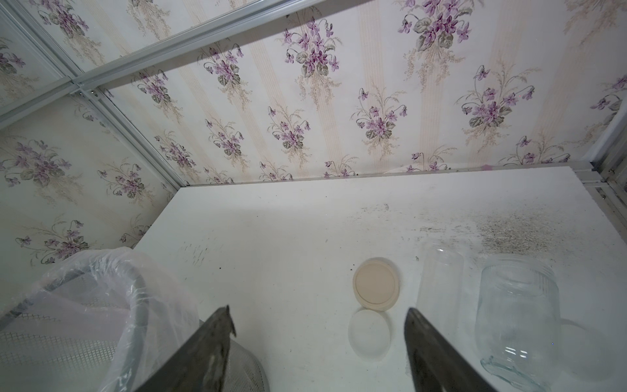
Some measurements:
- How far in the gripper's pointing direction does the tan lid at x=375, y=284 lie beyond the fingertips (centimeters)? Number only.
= 22.5
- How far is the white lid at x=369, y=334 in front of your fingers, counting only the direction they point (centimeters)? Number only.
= 16.2
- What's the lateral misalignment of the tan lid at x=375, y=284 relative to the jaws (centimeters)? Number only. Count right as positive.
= 10.6
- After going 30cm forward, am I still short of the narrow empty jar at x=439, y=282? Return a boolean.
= False
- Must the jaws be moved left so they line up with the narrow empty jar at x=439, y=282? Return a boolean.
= False
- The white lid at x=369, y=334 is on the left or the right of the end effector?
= right
